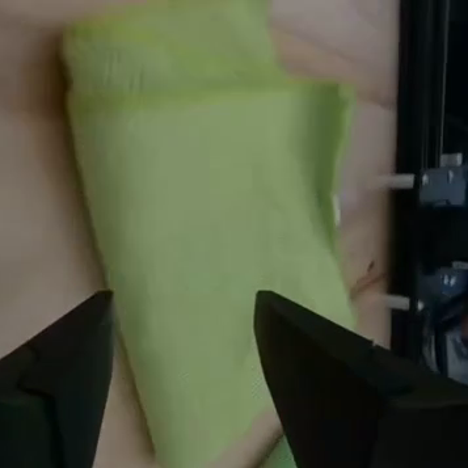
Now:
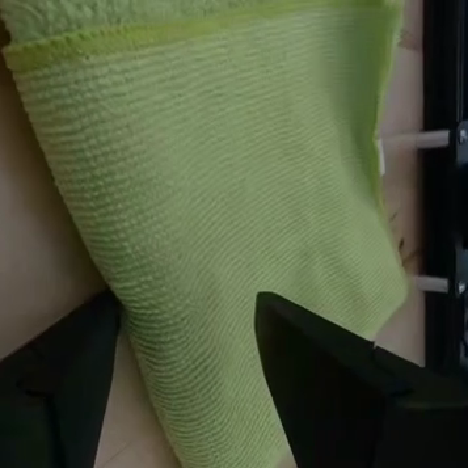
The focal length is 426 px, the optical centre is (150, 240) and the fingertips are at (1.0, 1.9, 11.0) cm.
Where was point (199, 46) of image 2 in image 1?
[202, 111]
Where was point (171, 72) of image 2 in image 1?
[179, 128]
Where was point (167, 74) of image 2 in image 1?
[176, 128]
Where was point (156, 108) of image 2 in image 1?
[166, 153]
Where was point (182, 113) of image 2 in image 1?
[185, 159]
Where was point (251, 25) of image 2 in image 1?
[235, 101]
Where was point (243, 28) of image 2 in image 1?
[229, 103]
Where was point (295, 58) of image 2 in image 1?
[270, 126]
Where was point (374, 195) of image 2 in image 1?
[329, 237]
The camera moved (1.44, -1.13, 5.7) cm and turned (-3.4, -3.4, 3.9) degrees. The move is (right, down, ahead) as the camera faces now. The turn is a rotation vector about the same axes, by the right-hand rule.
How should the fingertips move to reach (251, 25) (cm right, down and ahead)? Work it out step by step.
Match in image 1: (235, 101)
Lens distortion: small
Without the rotation = (235, 101) rotated by (3.4, 3.4, -3.9) degrees = (253, 64)
Disparity in y = 64 - 25 = 39 px
Pixels from centre = 64 - 240 = -176 px
Depth = (focal length * move down - pixels from centre * move ahead) / disparity = (426 * (-1.13) - (-176) * 5.7) / 39 = (-481.38 - (-1003.2)) / 39 = 521.82 / 39 = 13.4 cm
Right of the camera = (x - centre x) * depth / focal length = (251 - 150) * 13.4 / 426 = 3.2 cm
Down from the camera = (y - centre y) * depth / focal length = (25 - 240) * 13.4 / 426 = -6.8 cm
Offset = (right, down, depth) - fingertips = (3.2, -6.8, 13.4) - (1.0, 1.9, 11.0) = (2.2, -8.7, 2.4) cm
Between the fingers? no
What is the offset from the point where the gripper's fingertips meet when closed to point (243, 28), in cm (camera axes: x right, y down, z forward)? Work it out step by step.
Match in image 1: (229, 103)
Lens distortion: small
Without the rotation = (229, 103) rotated by (3.4, 3.4, -3.9) degrees = (247, 66)
Disparity in y = 66 - 28 = 38 px
Pixels from centre = 66 - 240 = -174 px
Depth = (focal length * move down - pixels from centre * move ahead) / disparity = (426 * (-1.13) - (-174) * 5.7) / 38 = (-481.38 - (-991.8)) / 38 = 510.42 / 38 = 13.4 cm
Right of the camera = (x - centre x) * depth / focal length = (243 - 150) * 13.4 / 426 = 2.9 cm
Down from the camera = (y - centre y) * depth / focal length = (28 - 240) * 13.4 / 426 = -6.7 cm
Offset = (right, down, depth) - fingertips = (2.9, -6.7, 13.4) - (1.0, 1.9, 11.0) = (1.9, -8.6, 2.4) cm
Between the fingers? no
